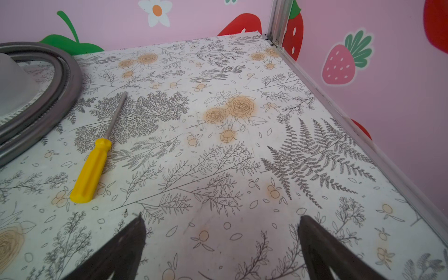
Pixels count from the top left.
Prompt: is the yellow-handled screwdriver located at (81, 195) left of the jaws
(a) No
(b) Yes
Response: b

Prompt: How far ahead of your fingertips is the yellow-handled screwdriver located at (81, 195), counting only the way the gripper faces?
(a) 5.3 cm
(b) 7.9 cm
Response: a

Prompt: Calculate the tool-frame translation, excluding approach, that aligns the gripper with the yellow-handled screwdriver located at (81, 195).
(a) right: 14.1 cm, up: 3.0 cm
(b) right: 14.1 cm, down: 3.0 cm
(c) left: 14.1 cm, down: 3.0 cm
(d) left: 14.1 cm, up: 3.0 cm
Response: c

